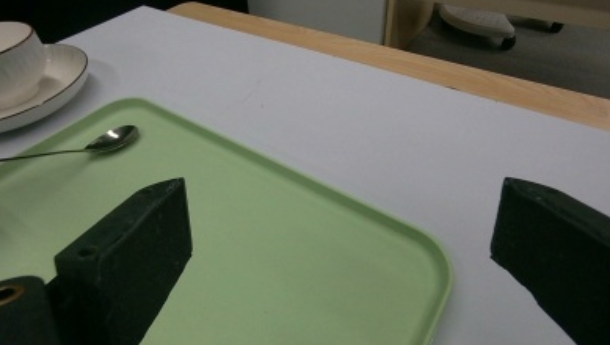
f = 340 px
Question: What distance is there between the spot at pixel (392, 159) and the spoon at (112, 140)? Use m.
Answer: Straight line: 0.267 metres.

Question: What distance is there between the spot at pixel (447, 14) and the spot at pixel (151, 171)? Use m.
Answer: Straight line: 1.731 metres.

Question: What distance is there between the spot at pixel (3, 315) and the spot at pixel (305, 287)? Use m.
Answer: Straight line: 0.184 metres.

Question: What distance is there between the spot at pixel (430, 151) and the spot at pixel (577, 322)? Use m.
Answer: Straight line: 0.246 metres.

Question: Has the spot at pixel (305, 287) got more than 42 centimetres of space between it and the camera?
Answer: No.

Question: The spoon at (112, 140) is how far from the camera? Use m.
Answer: Roughly 0.331 metres from the viewpoint.

